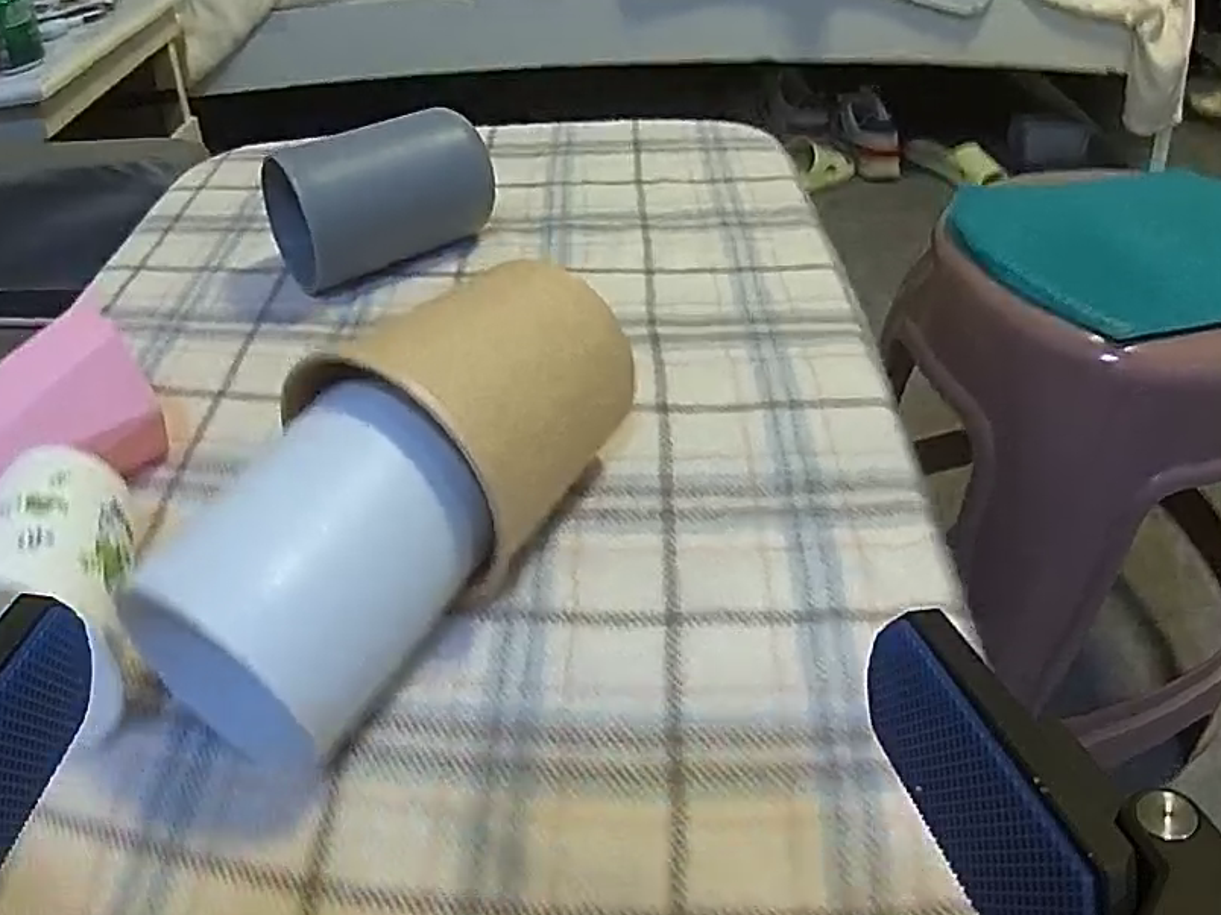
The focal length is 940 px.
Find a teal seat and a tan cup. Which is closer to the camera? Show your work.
Teal seat: pixel (1130, 258), depth ≈ 48.8 cm
Tan cup: pixel (523, 367), depth ≈ 27.5 cm
Compare the depths: 27.5 < 48.8
Answer: tan cup
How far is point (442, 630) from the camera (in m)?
0.280
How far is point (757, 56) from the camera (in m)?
1.441
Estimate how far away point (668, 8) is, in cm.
141.5
